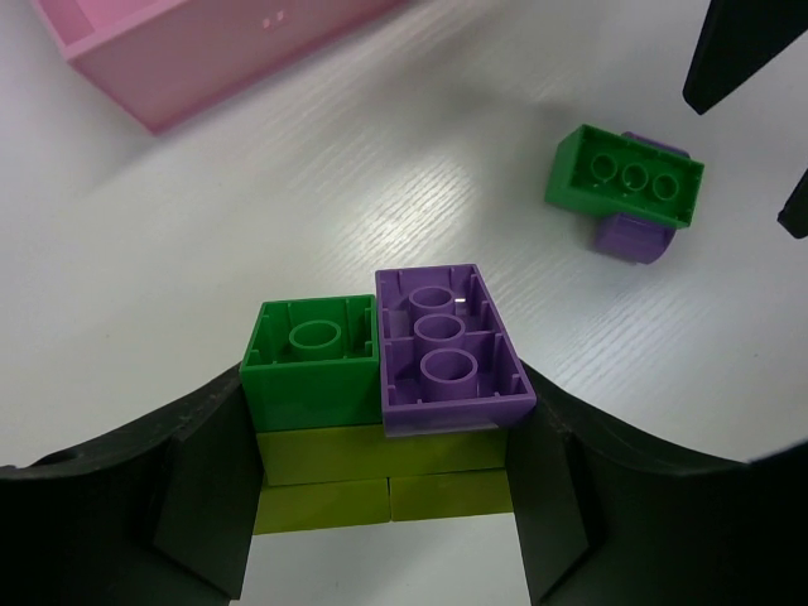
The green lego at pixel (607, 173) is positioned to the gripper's right.
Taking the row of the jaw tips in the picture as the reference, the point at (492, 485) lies below it.
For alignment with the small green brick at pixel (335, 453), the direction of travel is left.
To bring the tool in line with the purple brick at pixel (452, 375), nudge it right.
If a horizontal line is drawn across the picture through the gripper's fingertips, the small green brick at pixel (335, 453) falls below it.
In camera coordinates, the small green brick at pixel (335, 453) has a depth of 12.9cm.
